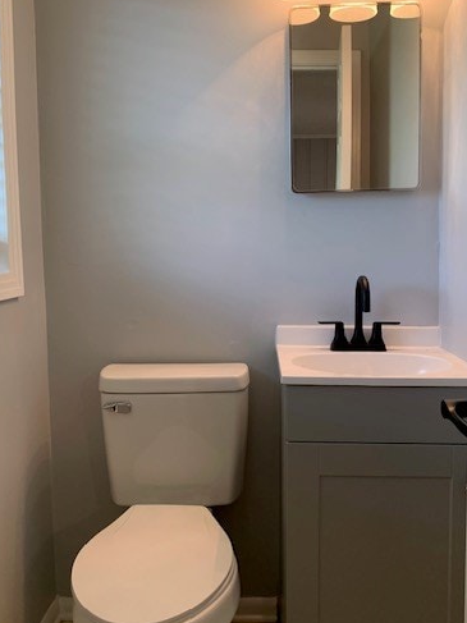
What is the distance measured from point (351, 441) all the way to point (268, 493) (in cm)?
57

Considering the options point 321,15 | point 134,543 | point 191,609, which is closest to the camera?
point 191,609

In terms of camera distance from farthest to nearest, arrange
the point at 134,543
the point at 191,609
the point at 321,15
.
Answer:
the point at 321,15 → the point at 134,543 → the point at 191,609

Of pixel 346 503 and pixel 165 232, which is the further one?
pixel 165 232

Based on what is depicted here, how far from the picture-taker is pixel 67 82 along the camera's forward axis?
5.59 feet

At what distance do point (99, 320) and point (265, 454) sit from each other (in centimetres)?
70

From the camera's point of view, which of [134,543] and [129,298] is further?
[129,298]

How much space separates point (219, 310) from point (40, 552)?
0.93 metres

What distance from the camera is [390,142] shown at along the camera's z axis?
5.49 feet

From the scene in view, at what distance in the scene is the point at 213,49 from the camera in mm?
1676

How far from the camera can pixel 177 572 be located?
1.26m

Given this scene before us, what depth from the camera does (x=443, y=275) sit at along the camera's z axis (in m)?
1.69

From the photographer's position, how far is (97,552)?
4.43ft

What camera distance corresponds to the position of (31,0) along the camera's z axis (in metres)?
1.65

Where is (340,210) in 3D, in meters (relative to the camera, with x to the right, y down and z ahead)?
(0.34, -0.32, 1.72)

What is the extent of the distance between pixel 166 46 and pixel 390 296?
106 cm

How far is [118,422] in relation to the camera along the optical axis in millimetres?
1613

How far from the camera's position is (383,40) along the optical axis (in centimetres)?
164

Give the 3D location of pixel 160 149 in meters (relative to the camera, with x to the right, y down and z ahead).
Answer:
(-0.23, -0.51, 1.71)

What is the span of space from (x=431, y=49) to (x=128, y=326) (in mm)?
1288

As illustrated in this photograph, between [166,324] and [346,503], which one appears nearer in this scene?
[346,503]

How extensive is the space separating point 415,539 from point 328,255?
2.76 ft

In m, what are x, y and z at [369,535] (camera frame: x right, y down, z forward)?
(0.34, 0.55, 1.37)
